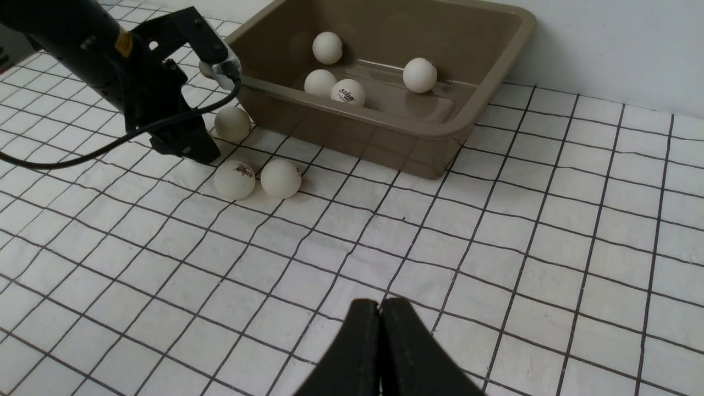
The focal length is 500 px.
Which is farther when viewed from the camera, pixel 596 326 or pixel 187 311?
pixel 187 311

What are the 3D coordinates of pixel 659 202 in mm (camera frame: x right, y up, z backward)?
(273, 4, -461)

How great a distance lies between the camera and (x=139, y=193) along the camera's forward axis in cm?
55.5

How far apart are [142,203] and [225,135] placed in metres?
0.118

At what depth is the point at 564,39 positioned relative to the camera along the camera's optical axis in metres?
0.548

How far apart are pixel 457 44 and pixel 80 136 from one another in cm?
49.1

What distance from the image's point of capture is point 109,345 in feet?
1.402

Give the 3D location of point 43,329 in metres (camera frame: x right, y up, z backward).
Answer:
(-0.285, -0.110, -0.447)

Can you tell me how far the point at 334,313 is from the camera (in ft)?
1.384

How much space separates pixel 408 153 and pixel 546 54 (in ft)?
0.716

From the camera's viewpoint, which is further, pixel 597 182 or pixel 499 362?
pixel 597 182

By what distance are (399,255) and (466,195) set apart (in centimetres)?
9.8

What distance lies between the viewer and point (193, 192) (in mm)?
545

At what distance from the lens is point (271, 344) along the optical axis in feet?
1.341

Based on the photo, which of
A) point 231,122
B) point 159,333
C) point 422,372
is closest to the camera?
point 422,372

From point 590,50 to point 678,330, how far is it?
1.020 ft

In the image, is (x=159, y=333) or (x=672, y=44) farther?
(x=672, y=44)

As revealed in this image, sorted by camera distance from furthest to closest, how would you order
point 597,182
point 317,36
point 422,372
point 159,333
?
1. point 317,36
2. point 597,182
3. point 159,333
4. point 422,372

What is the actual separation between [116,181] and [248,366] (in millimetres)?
303

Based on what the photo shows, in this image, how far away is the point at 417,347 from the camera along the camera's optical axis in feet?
0.297

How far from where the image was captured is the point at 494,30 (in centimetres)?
55.6

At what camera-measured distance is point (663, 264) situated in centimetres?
41.5

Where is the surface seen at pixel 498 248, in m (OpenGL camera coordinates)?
(0.121, -0.038, -0.447)
